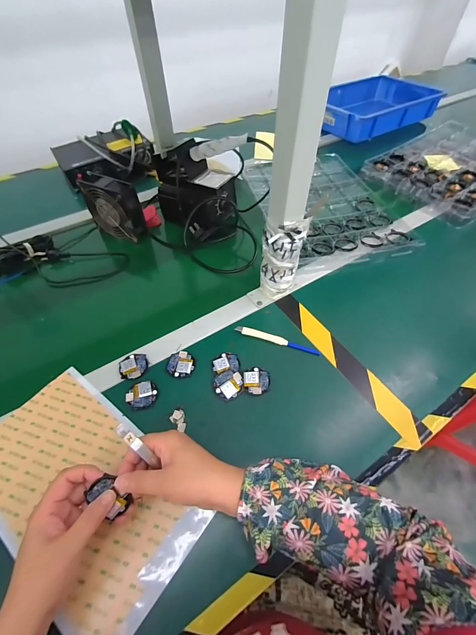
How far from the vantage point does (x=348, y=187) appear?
2.497ft

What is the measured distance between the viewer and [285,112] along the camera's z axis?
0.306 metres

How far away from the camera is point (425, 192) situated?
0.710 m

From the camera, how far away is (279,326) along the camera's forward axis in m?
0.490

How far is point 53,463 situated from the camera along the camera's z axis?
0.365 m

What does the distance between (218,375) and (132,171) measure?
65.7 cm

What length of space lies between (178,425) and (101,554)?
0.153m

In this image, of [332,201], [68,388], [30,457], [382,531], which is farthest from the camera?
[332,201]

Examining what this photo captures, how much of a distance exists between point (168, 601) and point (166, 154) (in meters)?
0.748

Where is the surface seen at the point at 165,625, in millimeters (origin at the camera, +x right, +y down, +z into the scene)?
(-72, 305, 281)

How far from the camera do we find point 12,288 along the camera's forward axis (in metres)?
0.592

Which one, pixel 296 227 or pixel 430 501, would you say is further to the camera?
pixel 430 501

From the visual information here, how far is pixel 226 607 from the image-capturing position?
0.947 ft

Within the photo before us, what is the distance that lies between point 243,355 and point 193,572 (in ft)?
0.867

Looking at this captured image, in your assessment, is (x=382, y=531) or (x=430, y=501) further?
(x=430, y=501)

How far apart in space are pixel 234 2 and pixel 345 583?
1.303m

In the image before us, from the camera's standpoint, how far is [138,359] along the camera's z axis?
1.464 ft

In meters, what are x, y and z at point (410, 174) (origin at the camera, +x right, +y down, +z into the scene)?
(0.458, -0.378, 0.751)

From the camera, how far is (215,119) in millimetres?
1031

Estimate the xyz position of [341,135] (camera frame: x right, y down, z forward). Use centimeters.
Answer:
(35.1, -61.4, 95.6)

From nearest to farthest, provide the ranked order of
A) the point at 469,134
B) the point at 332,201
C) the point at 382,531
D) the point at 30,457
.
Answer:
the point at 382,531 → the point at 30,457 → the point at 332,201 → the point at 469,134

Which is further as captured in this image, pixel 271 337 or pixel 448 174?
pixel 448 174

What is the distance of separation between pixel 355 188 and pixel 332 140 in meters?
0.352
